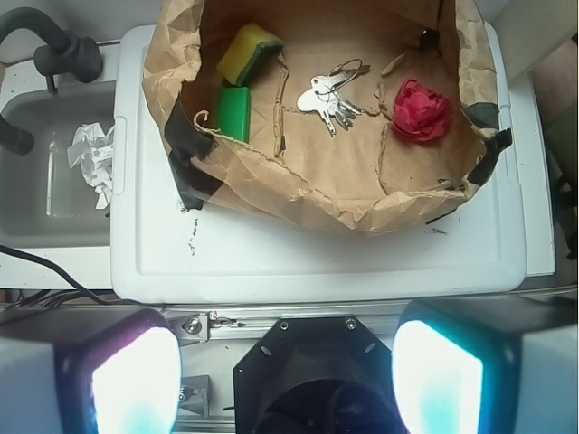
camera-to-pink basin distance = Can't see any pink basin.
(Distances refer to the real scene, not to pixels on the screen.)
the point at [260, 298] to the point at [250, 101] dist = 19.0cm.
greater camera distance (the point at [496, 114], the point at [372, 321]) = The point at [372, 321].
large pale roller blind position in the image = No large pale roller blind visible.
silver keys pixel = [327, 97]
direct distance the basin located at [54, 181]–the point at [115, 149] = 10.2cm.
